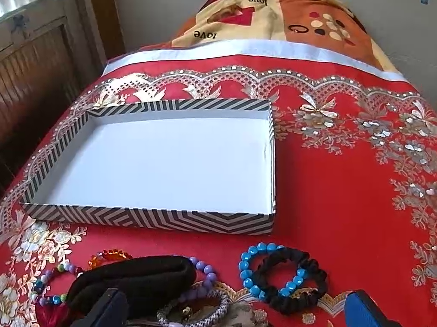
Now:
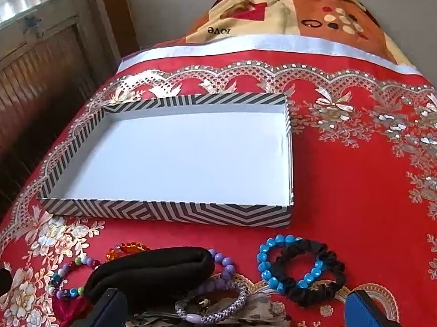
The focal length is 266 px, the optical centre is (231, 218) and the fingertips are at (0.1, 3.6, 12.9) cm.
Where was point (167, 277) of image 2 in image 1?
[150, 284]
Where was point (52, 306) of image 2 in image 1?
[35, 313]
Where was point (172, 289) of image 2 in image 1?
[155, 297]
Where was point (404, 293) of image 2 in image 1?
[387, 300]
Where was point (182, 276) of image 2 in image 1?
[165, 284]
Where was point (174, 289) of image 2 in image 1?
[156, 297]
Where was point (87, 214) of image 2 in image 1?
[69, 219]
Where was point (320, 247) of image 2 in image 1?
[301, 255]
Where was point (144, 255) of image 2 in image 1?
[127, 262]
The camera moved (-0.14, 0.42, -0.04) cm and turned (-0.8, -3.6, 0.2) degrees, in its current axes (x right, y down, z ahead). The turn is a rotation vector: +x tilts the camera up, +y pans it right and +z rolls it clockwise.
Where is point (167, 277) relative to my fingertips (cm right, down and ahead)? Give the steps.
In image 1: (150, 284)
Lens distortion: small
Corrected for the turn = (150, 284) rotated by (0.8, 3.6, -0.2) degrees = (168, 279)
Shift in y = 279 - 277 = 2 px, too small to triangulate
Depth by eye ~ 19.3 cm
Right of the camera ~ -4.8 cm
Down from the camera ~ 4.5 cm
Offset = (right, down, depth) - fingertips = (-4.8, 4.5, 19.3) - (0.1, 3.6, 12.9) = (-4.9, 0.9, 6.4) cm
Between the fingers? no
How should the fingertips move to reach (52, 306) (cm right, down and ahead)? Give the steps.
In image 1: (35, 313)
Lens distortion: too large to triangulate
Depth by eye ~ 22.5 cm
Right of the camera ~ -19.1 cm
Down from the camera ~ 9.5 cm
Offset = (right, down, depth) - fingertips = (-19.1, 9.5, 22.5) - (0.1, 3.6, 12.9) = (-19.2, 5.9, 9.6) cm
Between the fingers? no
